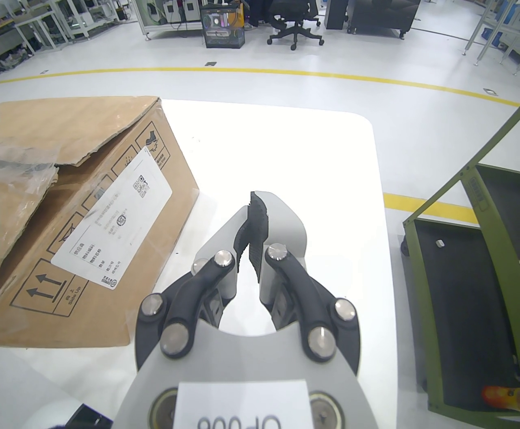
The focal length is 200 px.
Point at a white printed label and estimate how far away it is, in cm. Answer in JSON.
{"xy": [112, 228], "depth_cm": 17.6}
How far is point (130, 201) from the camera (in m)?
0.19
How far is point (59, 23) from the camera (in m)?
2.75
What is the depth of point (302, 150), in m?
0.38
